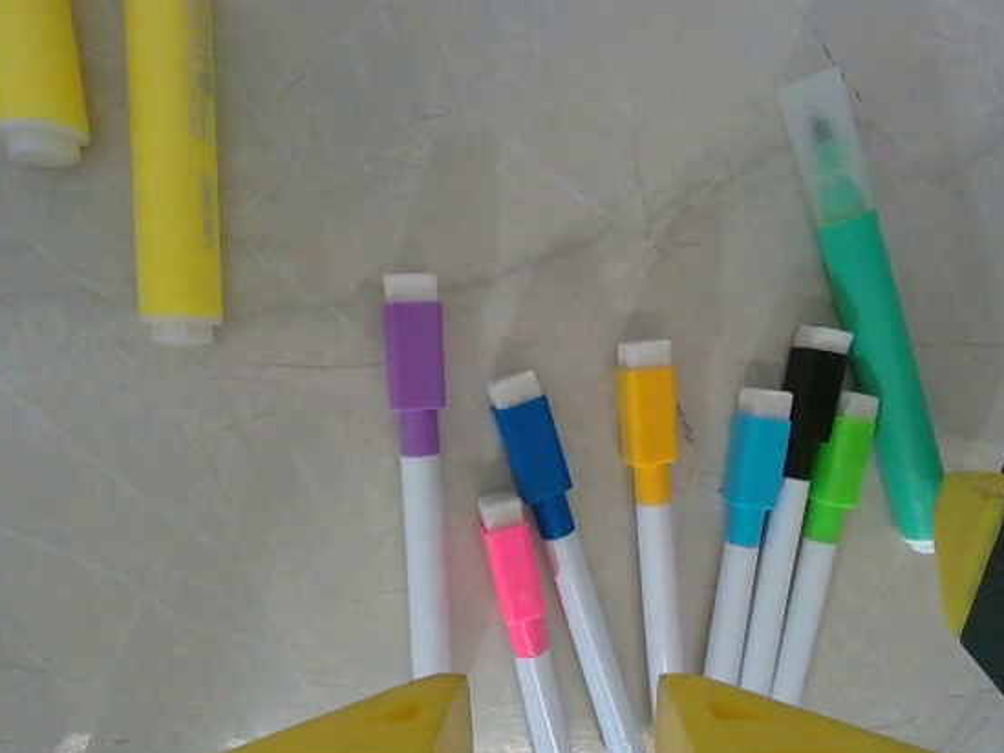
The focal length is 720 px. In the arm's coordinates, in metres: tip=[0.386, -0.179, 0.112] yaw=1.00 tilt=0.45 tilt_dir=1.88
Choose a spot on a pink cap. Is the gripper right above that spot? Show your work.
Pink cap: pixel (511, 582)
Spot straight below the gripper: (454, 543)
Offset right in the picture ≈ 0.012 m
Offset up in the picture ≈ -0.008 m
Picture right, in the arm's axes = (cos(yaw), sin(yaw)) = (cos(1.00), sin(1.00)) = (0.540, 0.841)
Picture up, in the arm's axes = (-sin(yaw), cos(yaw)) = (-0.841, 0.540)
Move = offset right × picture right + offset up × picture up = 0.012 × (0.540, 0.841) + (-0.008) × (-0.841, 0.540) = (0.013, 0.006) m
Target = tip + move = (0.386, -0.179) + (0.013, 0.006) = (0.399, -0.173) m
Length of the move = √(0.013² + 0.006²) = 0.014 m
Lined up (within 0.02 m)? 0.014 < 0.02, so yes
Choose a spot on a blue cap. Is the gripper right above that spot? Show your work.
Blue cap: pixel (534, 459)
Spot straight below the gripper: (454, 543)
Offset right in the picture ≈ 0.018 m
Offset up in the picture ≈ 0.022 m
Picture right, in the arm's axes = (cos(yaw), sin(yaw)) = (cos(1.00), sin(1.00)) = (0.540, 0.841)
Picture up, in the arm's axes = (-sin(yaw), cos(yaw)) = (-0.841, 0.540)
Move = offset right × picture right + offset up × picture up = 0.018 × (0.540, 0.841) + 0.022 × (-0.841, 0.540) = (-0.009, 0.027) m
Target = tip + move = (0.386, -0.179) + (-0.009, 0.027) = (0.377, -0.152) m
Length of the move = √((-0.009)² + 0.027²) = 0.028 m
Lined up (within 0.02 m)? 0.028 ≥ 0.02, so no
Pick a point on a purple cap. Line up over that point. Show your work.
Purple cap: pixel (414, 366)
Spot straight below the gripper: (454, 543)
Offset right in the picture ≈ -0.009 m
Offset up in the picture ≈ 0.044 m
Picture right, in the arm's axes = (cos(yaw), sin(yaw)) = (cos(1.00), sin(1.00)) = (0.540, 0.841)
Picture up, in the arm's axes = (-sin(yaw), cos(yaw)) = (-0.841, 0.540)
Move = offset right × picture right + offset up × picture up = -0.009 × (0.540, 0.841) + 0.044 × (-0.841, 0.540) = (-0.042, 0.016) m
Target = tip + move = (0.386, -0.179) + (-0.042, 0.016) = (0.344, -0.163) m
Length of the move = √((-0.042)² + 0.016²) = 0.045 m
Lined up already (within 0.02 m)? 0.045 ≥ 0.02, so no
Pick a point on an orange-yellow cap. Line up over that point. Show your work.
Orange-yellow cap: pixel (646, 426)
Spot straight below the gripper: (454, 543)
Offset right in the picture ≈ 0.046 m
Offset up in the picture ≈ 0.028 m
Picture right, in the arm's axes = (cos(yaw), sin(yaw)) = (cos(1.00), sin(1.00)) = (0.540, 0.841)
Picture up, in the arm's axes = (-sin(yaw), cos(yaw)) = (-0.841, 0.540)
Move = offset right × picture right + offset up × picture up = 0.046 × (0.540, 0.841) + 0.028 × (-0.841, 0.540) = (0.001, 0.054) m
Target = tip + move = (0.386, -0.179) + (0.001, 0.054) = (0.387, -0.125) m
Length of the move = √(0.001² + 0.054²) = 0.054 m
Lined up already (within 0.02 m)? 0.054 ≥ 0.02, so no
